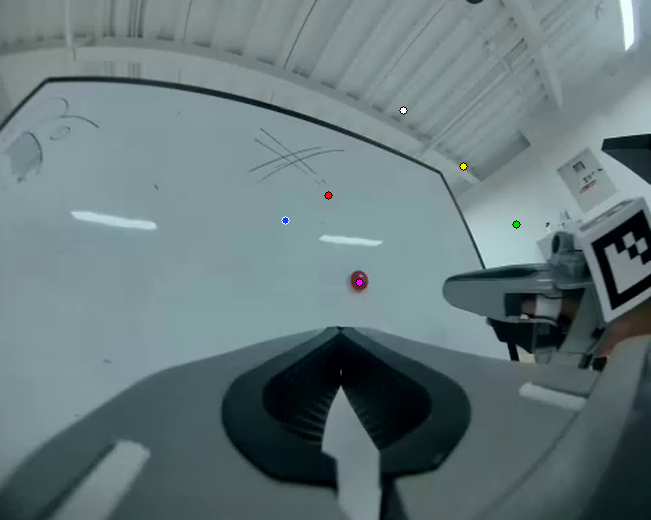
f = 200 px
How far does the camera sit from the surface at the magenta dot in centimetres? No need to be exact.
about 30 cm
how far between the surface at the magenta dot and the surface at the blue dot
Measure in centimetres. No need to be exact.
about 14 cm
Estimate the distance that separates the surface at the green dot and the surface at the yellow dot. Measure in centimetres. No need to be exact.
about 118 cm
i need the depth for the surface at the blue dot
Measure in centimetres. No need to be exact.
about 29 cm
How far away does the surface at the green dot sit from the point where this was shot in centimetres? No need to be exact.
about 222 cm
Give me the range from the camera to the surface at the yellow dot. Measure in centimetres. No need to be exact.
about 239 cm
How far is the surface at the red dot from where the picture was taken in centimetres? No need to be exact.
about 35 cm
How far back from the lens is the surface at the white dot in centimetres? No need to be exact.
about 158 cm
